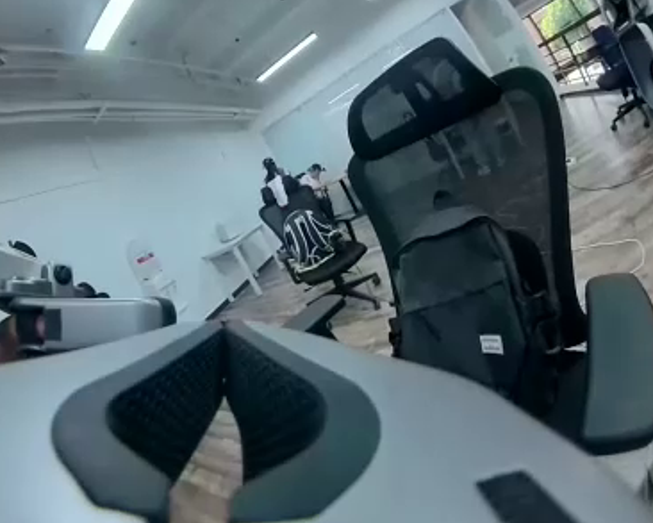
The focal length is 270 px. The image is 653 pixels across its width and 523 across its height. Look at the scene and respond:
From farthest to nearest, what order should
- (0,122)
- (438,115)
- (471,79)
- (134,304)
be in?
(0,122)
(438,115)
(471,79)
(134,304)

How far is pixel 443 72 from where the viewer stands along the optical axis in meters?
0.475

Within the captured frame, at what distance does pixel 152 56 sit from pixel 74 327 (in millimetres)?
4441

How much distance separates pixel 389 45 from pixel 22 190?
581.8cm

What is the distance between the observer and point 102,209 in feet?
7.128

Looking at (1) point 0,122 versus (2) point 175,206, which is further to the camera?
(2) point 175,206

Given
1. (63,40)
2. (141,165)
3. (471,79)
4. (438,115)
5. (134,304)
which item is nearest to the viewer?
(134,304)

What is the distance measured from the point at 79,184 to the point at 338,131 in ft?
14.294

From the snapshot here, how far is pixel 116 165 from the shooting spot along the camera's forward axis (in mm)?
2376

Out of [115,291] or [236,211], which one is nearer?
[115,291]

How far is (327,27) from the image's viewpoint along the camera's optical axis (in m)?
3.935

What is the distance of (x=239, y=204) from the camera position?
4.151 metres

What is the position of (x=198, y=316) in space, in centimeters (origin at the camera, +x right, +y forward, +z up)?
(-145.9, 301.0, -71.6)

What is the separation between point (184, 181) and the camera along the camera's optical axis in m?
3.250

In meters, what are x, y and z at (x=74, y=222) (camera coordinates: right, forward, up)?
(-2.436, 1.882, 0.265)

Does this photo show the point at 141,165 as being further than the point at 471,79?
Yes

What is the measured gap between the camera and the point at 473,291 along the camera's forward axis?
478 millimetres

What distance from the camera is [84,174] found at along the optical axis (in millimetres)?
2017

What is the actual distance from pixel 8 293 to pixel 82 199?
9.841 ft

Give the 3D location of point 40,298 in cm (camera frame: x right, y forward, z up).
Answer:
(-18.1, 11.7, -3.8)

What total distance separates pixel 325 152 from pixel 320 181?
61.2cm

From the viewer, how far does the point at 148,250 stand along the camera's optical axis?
2471 mm

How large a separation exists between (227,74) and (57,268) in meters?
4.910
